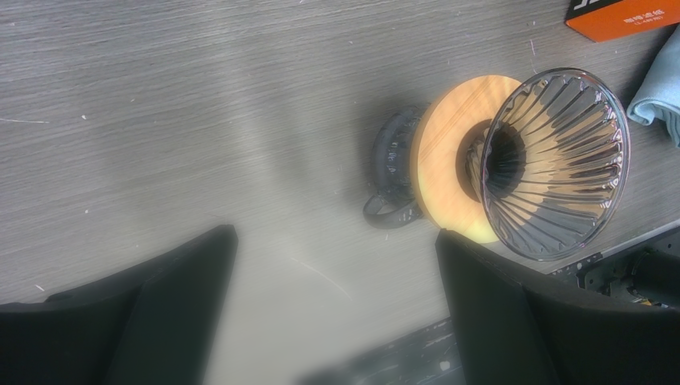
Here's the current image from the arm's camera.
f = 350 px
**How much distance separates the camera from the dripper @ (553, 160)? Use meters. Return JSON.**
{"value_m": 0.238}

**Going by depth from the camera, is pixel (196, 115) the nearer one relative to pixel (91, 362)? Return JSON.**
{"value": false}

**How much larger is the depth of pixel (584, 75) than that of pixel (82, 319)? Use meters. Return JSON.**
{"value_m": 0.129}

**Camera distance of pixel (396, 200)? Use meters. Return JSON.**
{"value_m": 0.297}

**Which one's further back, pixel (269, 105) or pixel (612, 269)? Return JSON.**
{"value": "pixel (612, 269)"}

